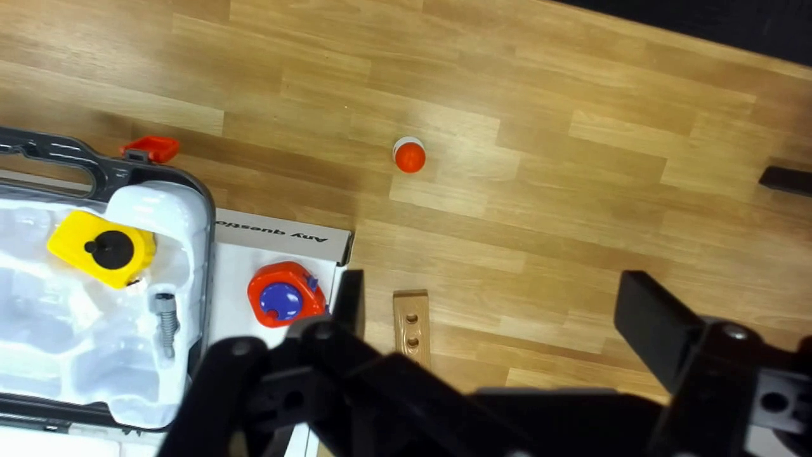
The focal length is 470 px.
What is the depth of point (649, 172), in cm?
50.8
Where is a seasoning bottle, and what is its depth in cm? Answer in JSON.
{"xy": [410, 154], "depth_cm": 43.3}
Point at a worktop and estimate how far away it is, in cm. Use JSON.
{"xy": [565, 204], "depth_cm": 51.5}
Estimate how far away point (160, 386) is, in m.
0.40
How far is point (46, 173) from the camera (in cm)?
47.4
